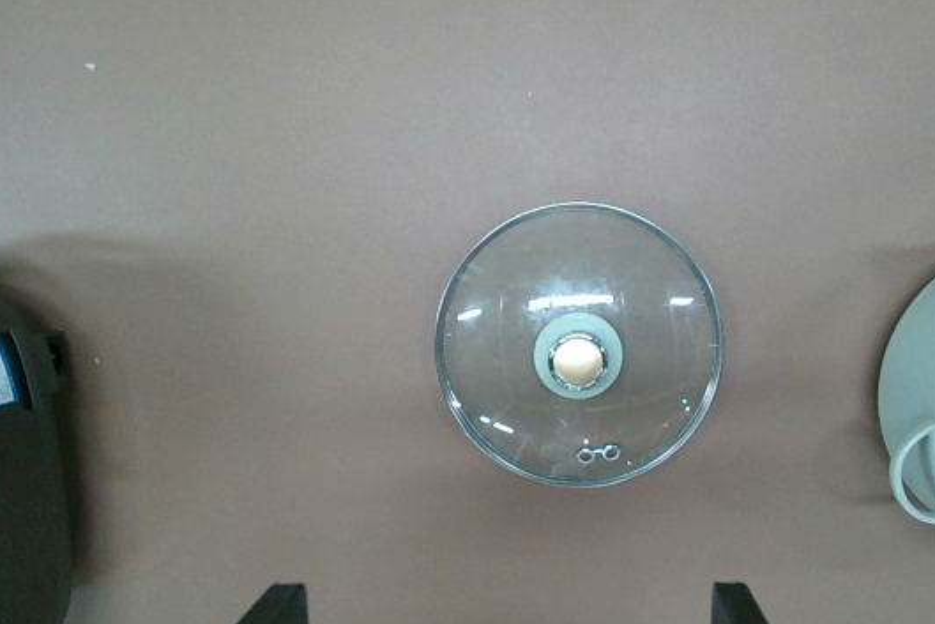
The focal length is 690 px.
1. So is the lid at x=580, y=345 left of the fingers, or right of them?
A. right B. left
A
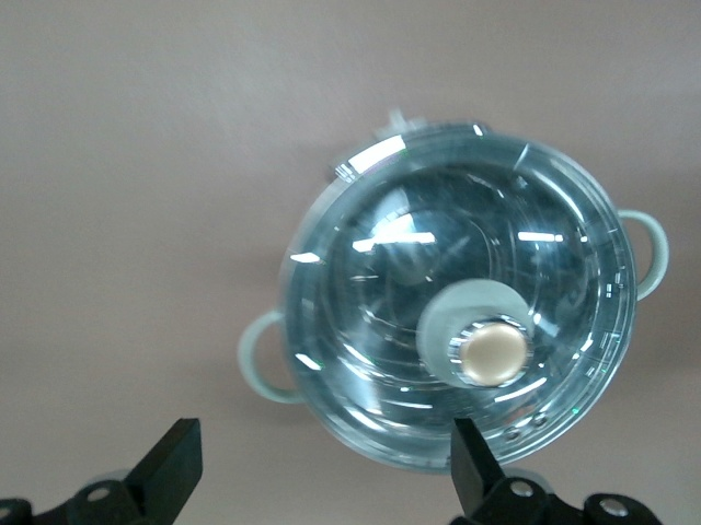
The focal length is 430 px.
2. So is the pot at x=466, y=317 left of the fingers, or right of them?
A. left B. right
B
